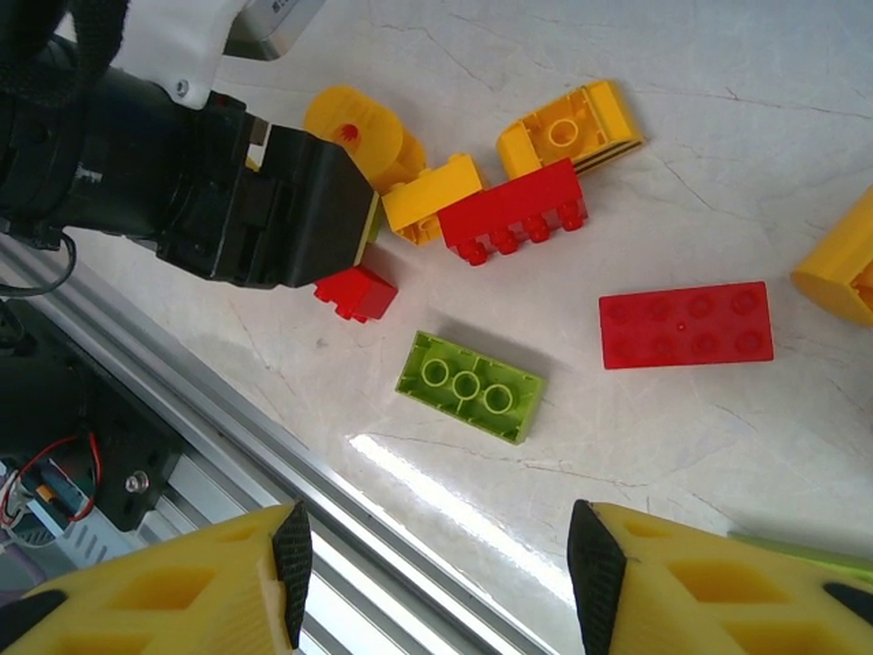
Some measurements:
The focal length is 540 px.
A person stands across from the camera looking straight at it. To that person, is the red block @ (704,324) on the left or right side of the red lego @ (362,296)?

Left

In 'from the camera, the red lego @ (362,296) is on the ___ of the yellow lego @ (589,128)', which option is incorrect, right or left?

Right

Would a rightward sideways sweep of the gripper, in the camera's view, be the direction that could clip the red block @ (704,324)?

Yes

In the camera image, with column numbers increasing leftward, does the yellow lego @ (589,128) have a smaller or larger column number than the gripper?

Smaller

